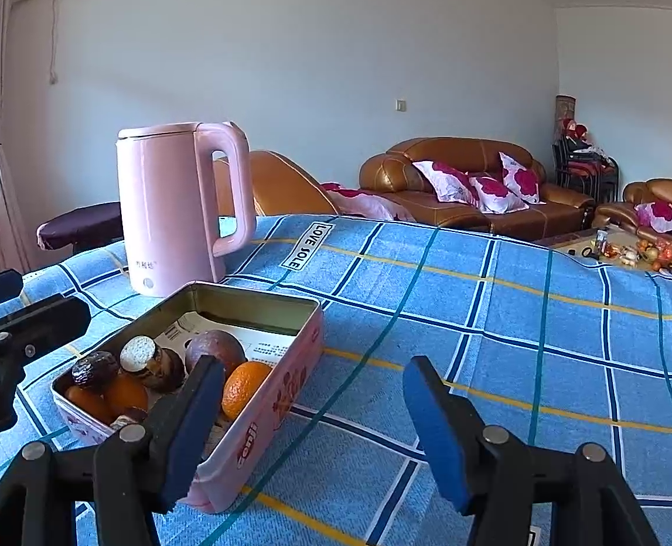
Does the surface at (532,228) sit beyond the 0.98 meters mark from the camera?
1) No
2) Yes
2
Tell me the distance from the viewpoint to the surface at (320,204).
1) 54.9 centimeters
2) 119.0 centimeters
2
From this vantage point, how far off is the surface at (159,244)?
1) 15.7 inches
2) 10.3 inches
1
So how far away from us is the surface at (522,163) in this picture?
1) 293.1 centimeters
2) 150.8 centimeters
1
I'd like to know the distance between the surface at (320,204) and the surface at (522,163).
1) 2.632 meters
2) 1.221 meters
1
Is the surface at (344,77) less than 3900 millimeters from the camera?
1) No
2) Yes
2
